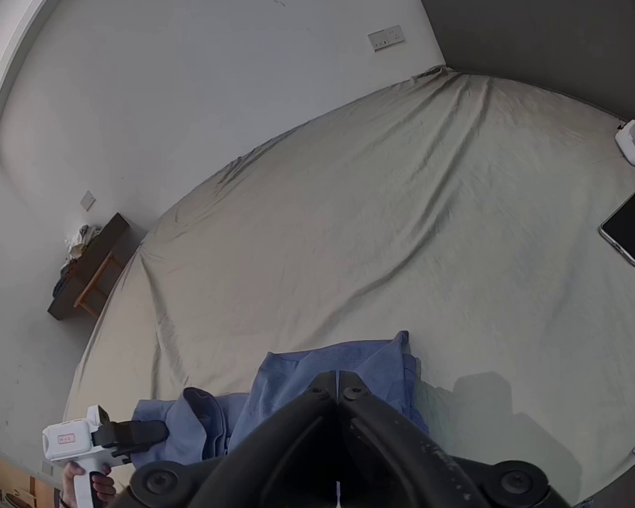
1. Distance of the point at (479,207) from the lens?
1. 145 millimeters
2. 66 millimeters
3. 30 millimeters
4. 318 millimeters
4. 318 millimeters
2. The point at (325,420) or the point at (191,322): which one is farther away from the camera?
1. the point at (191,322)
2. the point at (325,420)
1. the point at (191,322)
3. Which one's nearer, the point at (207,127) or the point at (290,146)?
1. the point at (290,146)
2. the point at (207,127)
1. the point at (290,146)
4. How much distance separates the camera from the point at (307,74)?
1. 721 millimeters
2. 1090 millimeters
2. 1090 millimeters
5. Less than 1000 millimeters between the lens and the point at (303,203)?
1. Yes
2. No
1. Yes
6. distance from the point at (290,146) to the point at (325,420)?
1. 3518 millimeters
2. 2363 millimeters
3. 1587 millimeters
4. 1066 millimeters
4. 1066 millimeters
